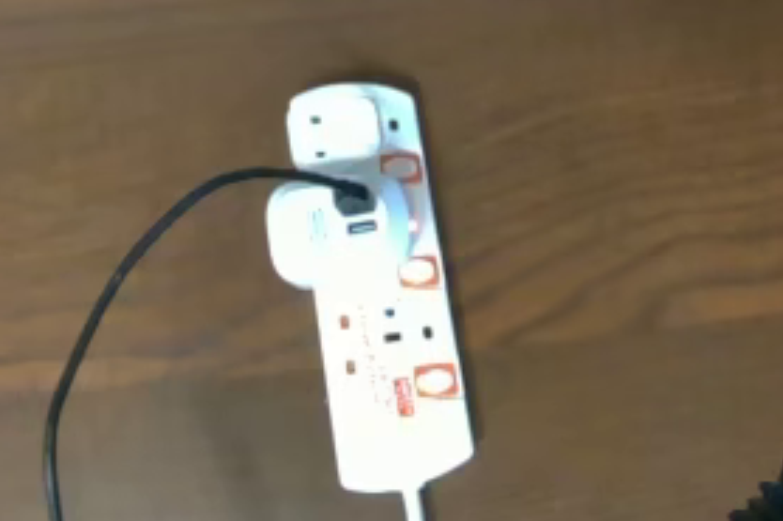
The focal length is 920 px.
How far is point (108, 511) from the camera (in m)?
0.48
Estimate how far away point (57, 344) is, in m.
0.50
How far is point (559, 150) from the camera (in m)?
0.49
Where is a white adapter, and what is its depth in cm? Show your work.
Location: (356, 252)
Endpoints: (328, 85), (397, 491)
Size in the image = √((397 - 328)² + (491 - 85)²) = 412 px
Physical size ≈ 20.7 cm
Depth = focal length × physical size / size in the image = 920 × 20.7 / 412 = 46.2 cm
